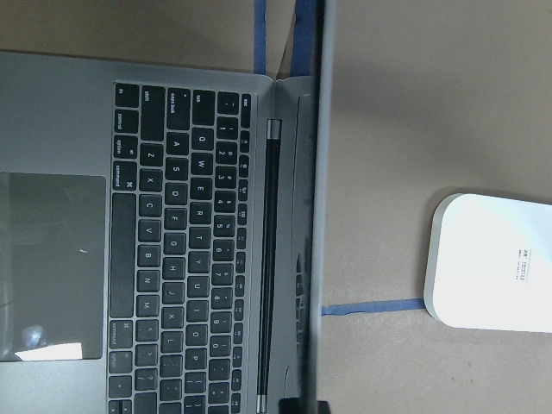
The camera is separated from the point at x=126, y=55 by 30.3 centimetres.
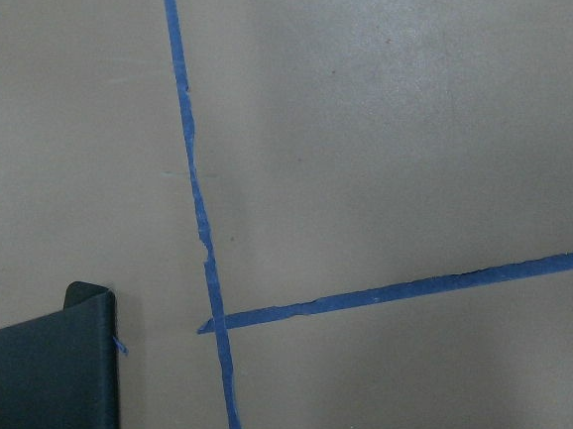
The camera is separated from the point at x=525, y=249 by 27.9 centimetres.
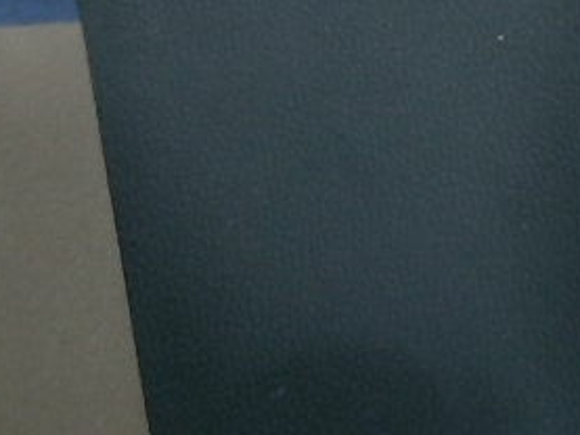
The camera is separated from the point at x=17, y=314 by 20.1 centimetres.
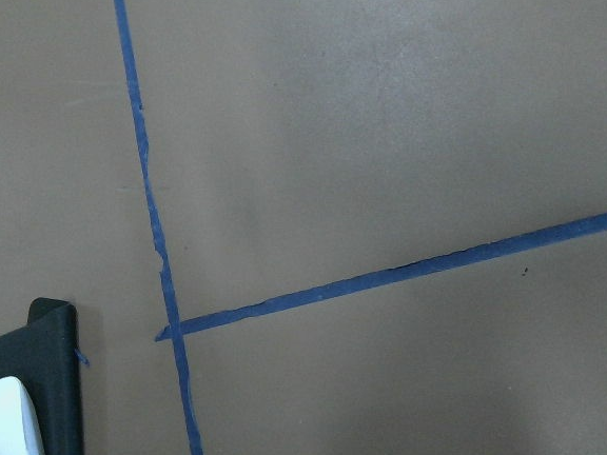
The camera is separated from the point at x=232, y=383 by 34.9 centimetres.
